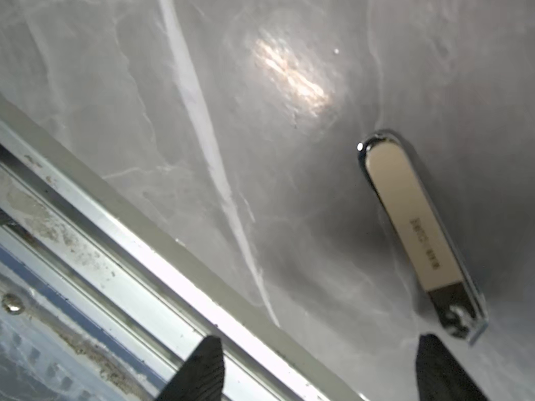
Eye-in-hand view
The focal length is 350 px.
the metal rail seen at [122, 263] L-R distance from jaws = 7 cm to the left
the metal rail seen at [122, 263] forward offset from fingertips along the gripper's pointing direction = 4 cm
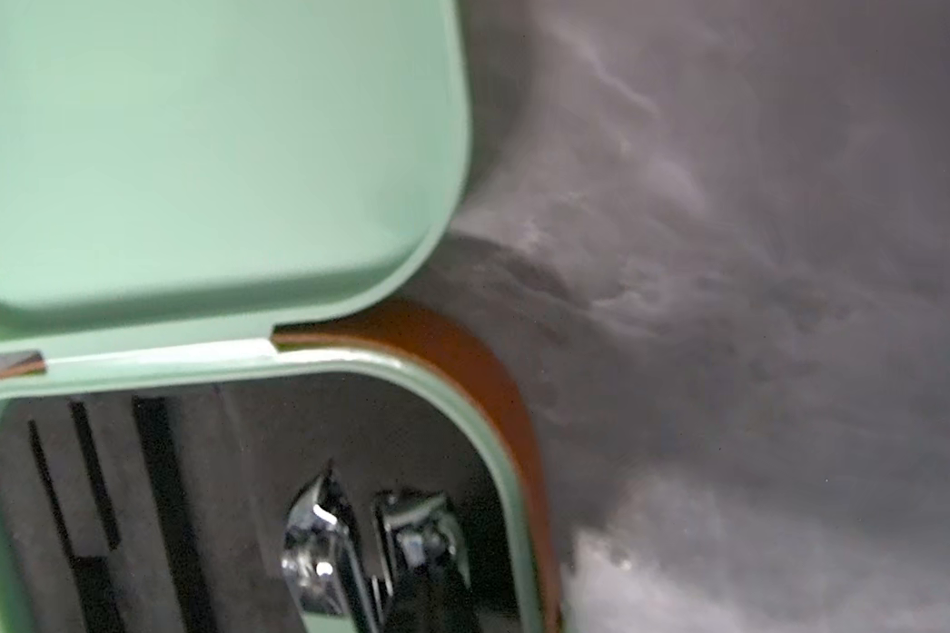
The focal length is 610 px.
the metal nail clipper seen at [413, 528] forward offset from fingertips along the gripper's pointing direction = 1 cm
